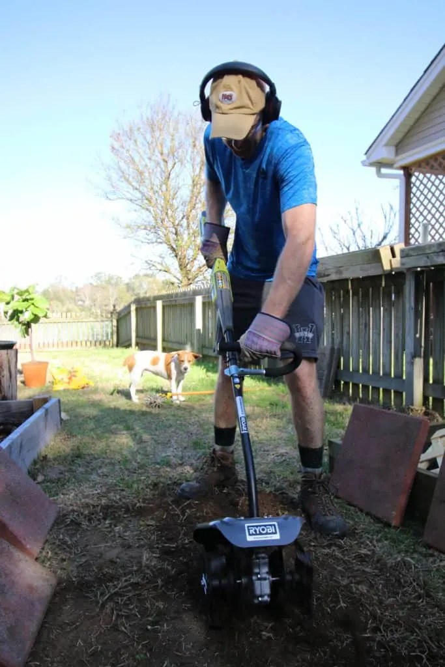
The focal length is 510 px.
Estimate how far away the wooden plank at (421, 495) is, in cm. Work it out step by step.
Opposite edges: (428, 471), (414, 524)
Actual size ≈ 25.6 cm
Size in the image = √((428 - 414)² + (524 - 471)²) = 55 px
Distance from the camera = focal length × actual size / size in the image = 510 × 25.6 / 55 = 237.4 cm
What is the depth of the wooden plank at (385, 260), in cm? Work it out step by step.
Opposite edges: (383, 246), (388, 271)
Actual size ≈ 25.4 cm
Size in the image = √((388 - 383)² + (271 - 246)²) = 25 px
Distance from the camera = focal length × actual size / size in the image = 510 × 25.4 / 25 = 518.2 cm
